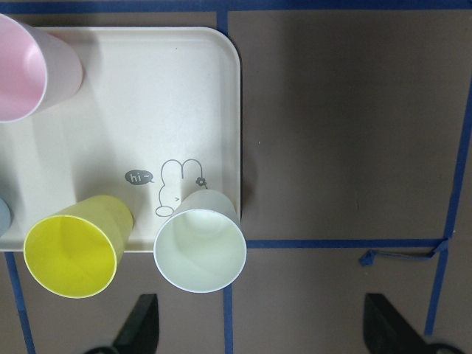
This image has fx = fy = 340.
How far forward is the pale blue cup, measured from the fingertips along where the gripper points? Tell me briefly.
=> Still 0.185 m.
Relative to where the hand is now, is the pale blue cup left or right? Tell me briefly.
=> Going by the photo, left.
